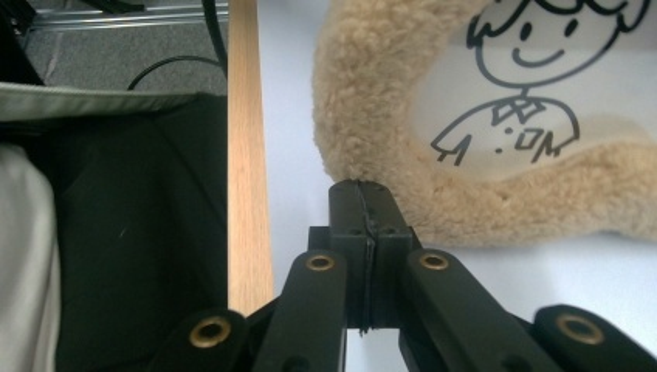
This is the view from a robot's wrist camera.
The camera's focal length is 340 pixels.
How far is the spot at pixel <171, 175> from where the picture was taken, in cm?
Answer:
approx. 22.5cm
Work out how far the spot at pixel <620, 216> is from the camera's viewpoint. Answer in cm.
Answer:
approx. 14.3cm
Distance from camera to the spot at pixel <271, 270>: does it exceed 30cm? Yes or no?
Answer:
no
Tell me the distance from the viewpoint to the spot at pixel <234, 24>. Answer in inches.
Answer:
approx. 7.8in
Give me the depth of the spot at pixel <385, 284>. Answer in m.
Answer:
approx. 0.082m
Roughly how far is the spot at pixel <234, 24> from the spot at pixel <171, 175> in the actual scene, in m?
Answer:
approx. 0.106m
